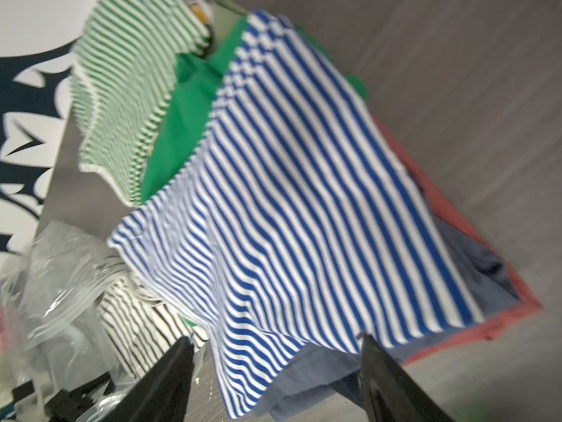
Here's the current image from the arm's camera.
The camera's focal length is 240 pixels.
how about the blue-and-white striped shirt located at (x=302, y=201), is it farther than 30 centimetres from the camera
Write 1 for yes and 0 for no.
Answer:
0
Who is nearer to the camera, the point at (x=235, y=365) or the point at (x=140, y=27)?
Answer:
the point at (x=235, y=365)
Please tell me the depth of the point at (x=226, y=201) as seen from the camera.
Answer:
18.1 centimetres
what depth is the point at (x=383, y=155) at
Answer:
14.0 centimetres
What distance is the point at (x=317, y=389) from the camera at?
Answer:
21.1 centimetres
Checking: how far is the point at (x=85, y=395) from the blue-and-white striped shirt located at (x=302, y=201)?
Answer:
48.1 centimetres
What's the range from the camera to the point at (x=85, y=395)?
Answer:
38.0 centimetres
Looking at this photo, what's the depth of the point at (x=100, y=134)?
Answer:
36.3 centimetres
